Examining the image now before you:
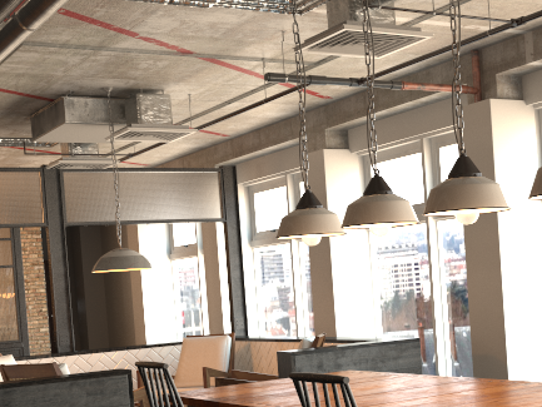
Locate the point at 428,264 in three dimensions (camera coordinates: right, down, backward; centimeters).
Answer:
(148, 57, -967)

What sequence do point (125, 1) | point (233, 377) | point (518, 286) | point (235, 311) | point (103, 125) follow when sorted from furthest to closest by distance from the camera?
1. point (235, 311)
2. point (103, 125)
3. point (233, 377)
4. point (518, 286)
5. point (125, 1)

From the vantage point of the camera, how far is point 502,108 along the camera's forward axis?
8.14m

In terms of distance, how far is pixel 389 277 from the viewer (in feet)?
34.3

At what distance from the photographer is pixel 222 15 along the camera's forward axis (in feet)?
23.3

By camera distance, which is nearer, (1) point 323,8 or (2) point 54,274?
(1) point 323,8

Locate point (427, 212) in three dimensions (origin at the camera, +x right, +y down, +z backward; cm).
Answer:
(62, 3, -410)

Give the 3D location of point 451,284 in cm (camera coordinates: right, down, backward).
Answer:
(167, 75, -951)

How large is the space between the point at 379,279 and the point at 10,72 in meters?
4.08

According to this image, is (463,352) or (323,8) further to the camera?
(463,352)

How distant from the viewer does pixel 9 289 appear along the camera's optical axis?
12231 millimetres

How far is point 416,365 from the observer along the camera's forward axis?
27.1ft

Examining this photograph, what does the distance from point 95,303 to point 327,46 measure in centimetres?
1239

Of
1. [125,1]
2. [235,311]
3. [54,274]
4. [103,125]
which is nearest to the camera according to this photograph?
[125,1]

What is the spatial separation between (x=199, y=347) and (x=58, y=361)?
1363mm

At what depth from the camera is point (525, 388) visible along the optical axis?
437cm

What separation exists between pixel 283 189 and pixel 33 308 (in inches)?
208

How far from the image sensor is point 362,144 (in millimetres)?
10552

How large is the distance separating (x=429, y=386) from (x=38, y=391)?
312cm

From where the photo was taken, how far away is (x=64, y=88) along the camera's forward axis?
928cm

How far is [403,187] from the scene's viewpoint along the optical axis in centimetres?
1023

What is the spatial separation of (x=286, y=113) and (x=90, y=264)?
26.2ft
